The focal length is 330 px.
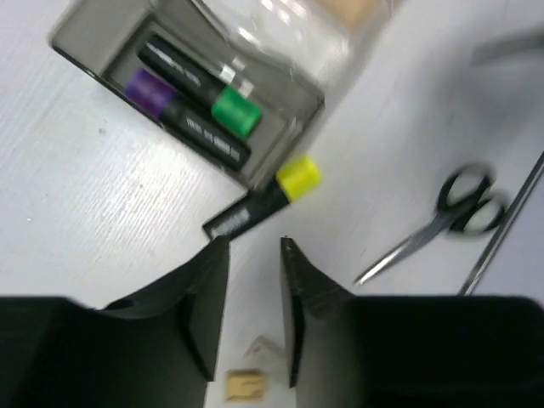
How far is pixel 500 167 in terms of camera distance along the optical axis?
1.003 feet

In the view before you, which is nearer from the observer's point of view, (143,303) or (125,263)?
(143,303)

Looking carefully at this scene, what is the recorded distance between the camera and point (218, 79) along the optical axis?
0.849ft

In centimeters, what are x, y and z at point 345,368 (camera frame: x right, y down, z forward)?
(0.9, 1.9, 3.9)

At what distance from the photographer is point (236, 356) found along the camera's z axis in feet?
0.935

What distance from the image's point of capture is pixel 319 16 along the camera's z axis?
11.08 inches

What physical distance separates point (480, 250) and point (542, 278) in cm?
6.9

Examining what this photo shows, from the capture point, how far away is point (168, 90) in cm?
25.5

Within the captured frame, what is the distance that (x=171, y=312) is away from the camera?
66 millimetres

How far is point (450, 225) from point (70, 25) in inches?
12.89

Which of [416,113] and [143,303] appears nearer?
[143,303]

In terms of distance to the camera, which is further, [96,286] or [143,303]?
[96,286]

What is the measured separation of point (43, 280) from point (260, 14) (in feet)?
0.920

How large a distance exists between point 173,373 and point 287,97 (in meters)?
0.251

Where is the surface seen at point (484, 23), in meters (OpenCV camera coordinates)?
(0.198, -0.166, 0.298)

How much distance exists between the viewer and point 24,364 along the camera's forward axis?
30 millimetres

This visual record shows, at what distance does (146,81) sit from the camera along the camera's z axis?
9.92 inches
